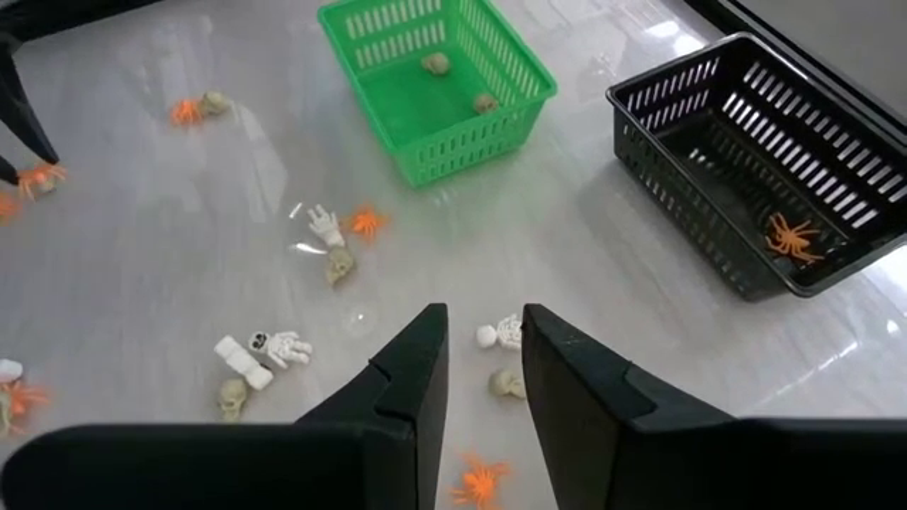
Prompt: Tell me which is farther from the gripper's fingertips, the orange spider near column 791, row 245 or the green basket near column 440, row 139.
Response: the orange spider

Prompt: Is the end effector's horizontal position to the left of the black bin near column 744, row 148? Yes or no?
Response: yes

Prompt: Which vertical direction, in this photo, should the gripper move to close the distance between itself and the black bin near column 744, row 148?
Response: up

